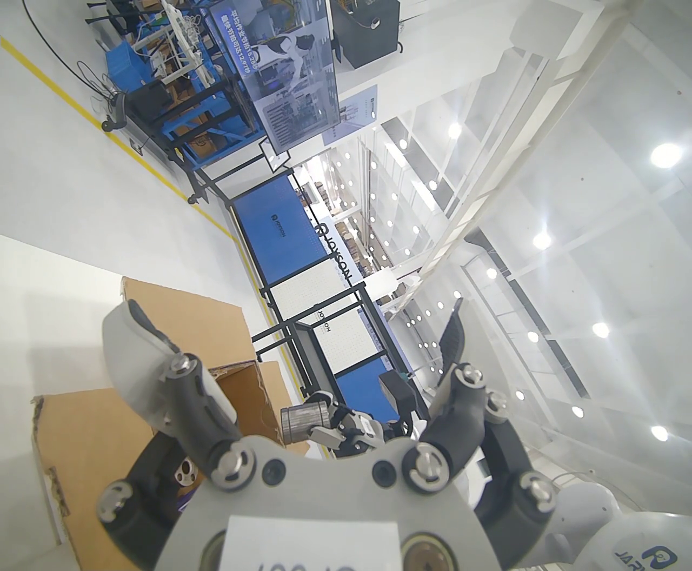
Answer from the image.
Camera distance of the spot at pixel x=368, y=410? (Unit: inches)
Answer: 117.1
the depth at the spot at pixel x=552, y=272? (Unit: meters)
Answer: 4.531
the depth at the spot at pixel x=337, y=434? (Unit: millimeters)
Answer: 382
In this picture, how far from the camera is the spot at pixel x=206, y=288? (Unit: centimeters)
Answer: 216.3
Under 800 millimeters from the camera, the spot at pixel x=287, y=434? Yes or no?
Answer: Yes.
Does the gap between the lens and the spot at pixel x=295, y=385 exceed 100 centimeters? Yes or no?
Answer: Yes.
